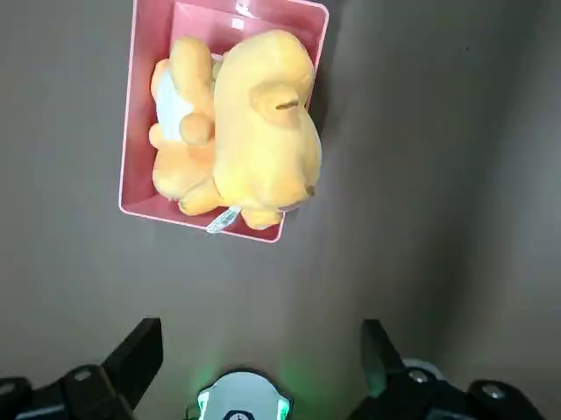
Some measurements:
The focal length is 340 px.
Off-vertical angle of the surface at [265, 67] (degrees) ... 59
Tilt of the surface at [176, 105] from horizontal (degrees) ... 38
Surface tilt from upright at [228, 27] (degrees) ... 89
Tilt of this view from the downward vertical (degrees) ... 15
